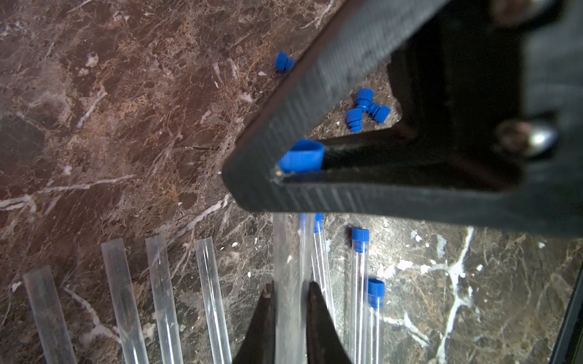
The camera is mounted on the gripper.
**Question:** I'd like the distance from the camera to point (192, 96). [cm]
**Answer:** 20.8

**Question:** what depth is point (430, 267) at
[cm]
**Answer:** 19.8

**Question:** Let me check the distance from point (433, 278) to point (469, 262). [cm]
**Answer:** 4.1

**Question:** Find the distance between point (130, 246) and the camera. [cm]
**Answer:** 18.6

